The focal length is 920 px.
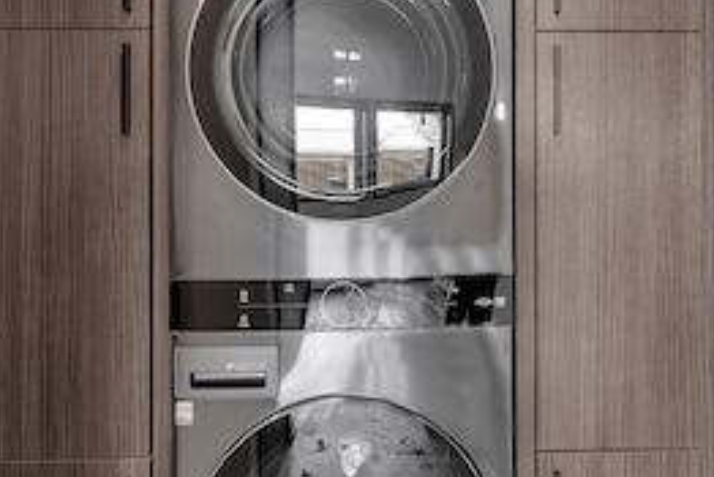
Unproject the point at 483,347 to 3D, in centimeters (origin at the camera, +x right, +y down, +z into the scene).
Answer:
(26, 22, 190)

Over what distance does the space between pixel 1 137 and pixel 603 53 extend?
124cm

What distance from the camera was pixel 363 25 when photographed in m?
1.84

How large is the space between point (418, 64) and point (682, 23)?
56 centimetres

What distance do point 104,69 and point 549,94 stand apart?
35.9 inches

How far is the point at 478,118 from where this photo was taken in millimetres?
1853

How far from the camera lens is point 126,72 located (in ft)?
6.22

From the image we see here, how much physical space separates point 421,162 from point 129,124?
598 millimetres

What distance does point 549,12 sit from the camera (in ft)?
6.05

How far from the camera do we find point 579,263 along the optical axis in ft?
6.21

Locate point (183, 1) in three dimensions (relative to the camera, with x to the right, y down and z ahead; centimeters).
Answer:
(-35, -48, 186)

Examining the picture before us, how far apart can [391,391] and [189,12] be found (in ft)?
2.86

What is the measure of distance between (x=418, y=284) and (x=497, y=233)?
0.63ft

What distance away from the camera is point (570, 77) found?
73.2 inches

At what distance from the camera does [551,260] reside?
74.5 inches

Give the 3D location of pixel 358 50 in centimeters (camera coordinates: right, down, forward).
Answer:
(0, -38, 185)

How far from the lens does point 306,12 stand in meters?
1.84

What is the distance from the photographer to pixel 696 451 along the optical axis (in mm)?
1915
